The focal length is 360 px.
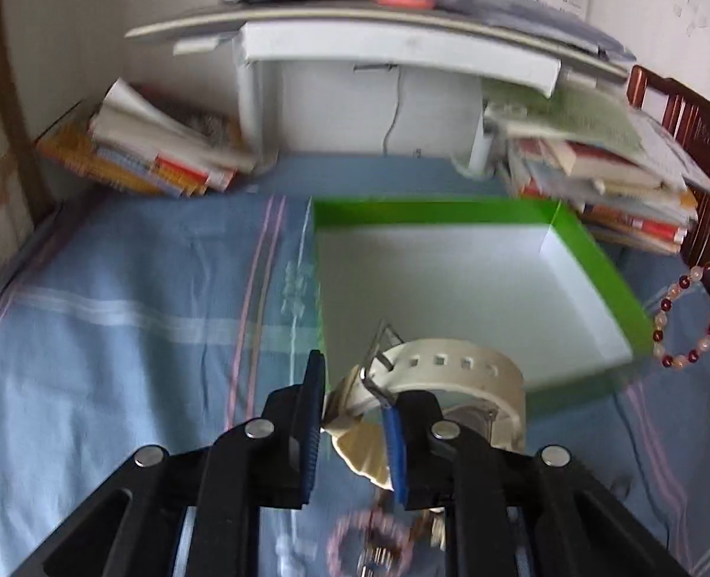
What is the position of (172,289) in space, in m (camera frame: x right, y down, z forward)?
(-0.179, 0.003, 0.326)

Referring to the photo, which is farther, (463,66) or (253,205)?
(253,205)

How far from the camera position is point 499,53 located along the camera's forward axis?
212 mm

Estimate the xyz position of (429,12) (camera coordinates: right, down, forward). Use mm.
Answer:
(61, -220, 225)

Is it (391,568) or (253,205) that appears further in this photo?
(253,205)

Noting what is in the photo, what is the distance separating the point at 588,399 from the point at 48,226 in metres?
0.65

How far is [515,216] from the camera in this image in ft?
1.16

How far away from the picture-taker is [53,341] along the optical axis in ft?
0.87

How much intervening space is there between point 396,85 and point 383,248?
0.30 metres

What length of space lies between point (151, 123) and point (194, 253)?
16.8cm

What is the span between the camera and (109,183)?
0.40 m

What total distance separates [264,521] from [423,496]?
186 millimetres

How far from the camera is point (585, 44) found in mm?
222

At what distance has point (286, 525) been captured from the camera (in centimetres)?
19.7

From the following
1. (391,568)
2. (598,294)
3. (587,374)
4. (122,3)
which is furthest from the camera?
(122,3)

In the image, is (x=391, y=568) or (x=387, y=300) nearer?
(x=391, y=568)

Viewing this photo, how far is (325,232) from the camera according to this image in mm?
340

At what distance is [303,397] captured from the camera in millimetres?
92

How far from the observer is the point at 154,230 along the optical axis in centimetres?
38.3

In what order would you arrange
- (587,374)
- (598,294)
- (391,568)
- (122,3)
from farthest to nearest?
(122,3) > (598,294) > (587,374) > (391,568)

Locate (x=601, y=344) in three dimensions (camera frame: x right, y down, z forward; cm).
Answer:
(24.4, 5.9, 29.6)

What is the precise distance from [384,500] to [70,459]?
24.3cm

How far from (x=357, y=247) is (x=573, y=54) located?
0.903 feet
